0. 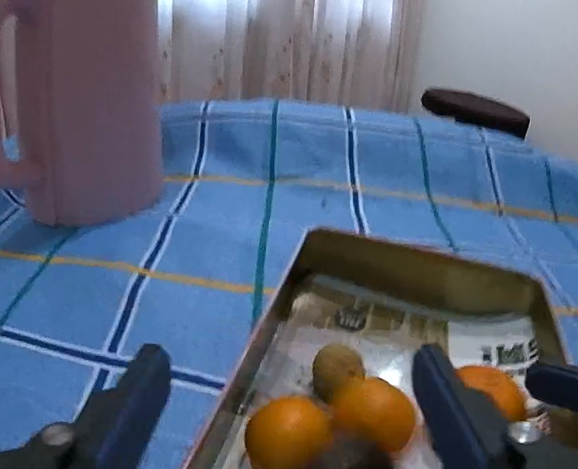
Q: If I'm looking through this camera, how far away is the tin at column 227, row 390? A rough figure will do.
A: 5 inches
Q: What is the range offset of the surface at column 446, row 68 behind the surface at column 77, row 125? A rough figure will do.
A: 81 inches
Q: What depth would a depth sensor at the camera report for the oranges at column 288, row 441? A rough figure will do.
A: 5 inches
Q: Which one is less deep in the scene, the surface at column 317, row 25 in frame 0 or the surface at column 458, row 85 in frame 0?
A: The surface at column 317, row 25 in frame 0
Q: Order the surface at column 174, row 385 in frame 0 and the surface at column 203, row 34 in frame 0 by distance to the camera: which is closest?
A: The surface at column 174, row 385 in frame 0
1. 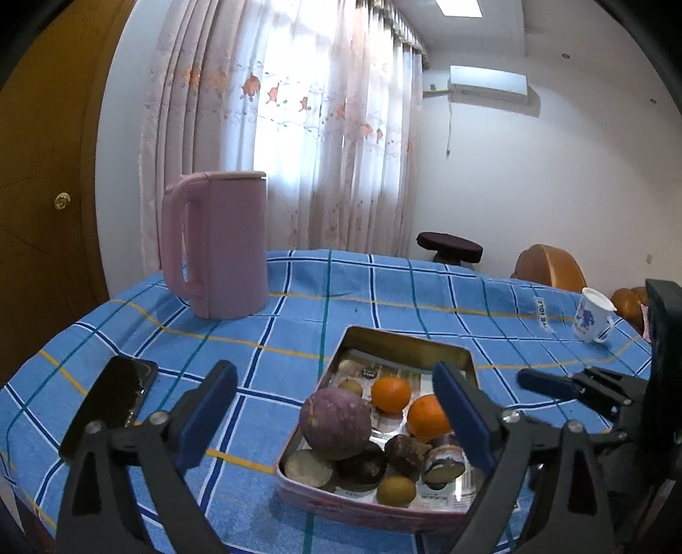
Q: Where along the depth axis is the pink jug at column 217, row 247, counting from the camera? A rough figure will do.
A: 13 inches
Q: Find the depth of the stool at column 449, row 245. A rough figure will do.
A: 78 inches
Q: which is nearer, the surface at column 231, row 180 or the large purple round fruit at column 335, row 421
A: The large purple round fruit at column 335, row 421
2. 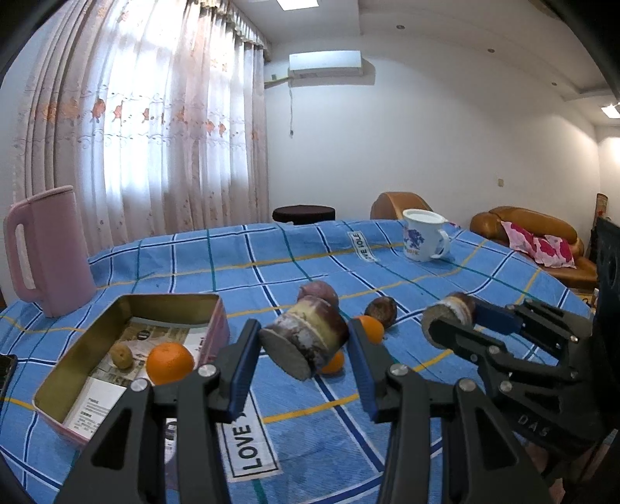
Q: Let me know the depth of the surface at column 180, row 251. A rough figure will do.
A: 17 inches
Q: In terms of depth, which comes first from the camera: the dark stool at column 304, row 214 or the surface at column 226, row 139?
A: The surface at column 226, row 139
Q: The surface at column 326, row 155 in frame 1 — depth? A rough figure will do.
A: 52 inches
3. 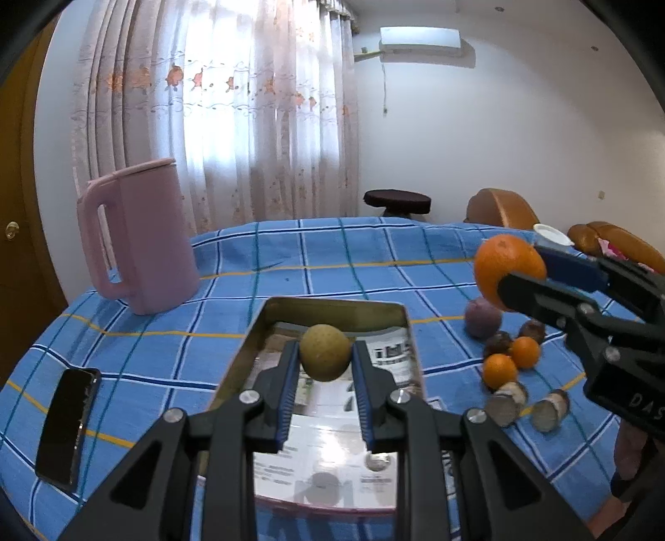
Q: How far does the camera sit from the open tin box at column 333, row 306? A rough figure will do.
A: 11 inches
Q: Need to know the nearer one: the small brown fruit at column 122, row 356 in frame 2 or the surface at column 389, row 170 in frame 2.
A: The small brown fruit at column 122, row 356 in frame 2
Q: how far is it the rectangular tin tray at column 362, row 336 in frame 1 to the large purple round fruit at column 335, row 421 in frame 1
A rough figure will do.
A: 6 inches
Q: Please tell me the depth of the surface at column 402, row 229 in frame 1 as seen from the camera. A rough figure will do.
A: 94 inches
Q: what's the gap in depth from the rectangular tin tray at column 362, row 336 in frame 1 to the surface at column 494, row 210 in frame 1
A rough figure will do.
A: 71 inches
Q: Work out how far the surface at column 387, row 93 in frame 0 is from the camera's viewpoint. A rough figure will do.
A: 86 inches
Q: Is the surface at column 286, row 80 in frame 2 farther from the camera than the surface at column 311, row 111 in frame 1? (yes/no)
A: Yes
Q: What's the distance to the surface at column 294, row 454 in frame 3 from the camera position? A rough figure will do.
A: 6 inches
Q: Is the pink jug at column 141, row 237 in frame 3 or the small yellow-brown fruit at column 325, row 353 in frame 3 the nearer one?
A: The small yellow-brown fruit
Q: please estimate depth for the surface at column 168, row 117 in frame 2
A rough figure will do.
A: 42 inches
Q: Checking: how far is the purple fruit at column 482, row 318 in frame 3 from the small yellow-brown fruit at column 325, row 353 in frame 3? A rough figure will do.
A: 9 inches
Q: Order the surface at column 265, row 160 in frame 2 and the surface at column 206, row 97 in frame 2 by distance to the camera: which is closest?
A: The surface at column 206, row 97 in frame 2
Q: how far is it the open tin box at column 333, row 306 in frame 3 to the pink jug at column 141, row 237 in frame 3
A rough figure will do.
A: 11 inches
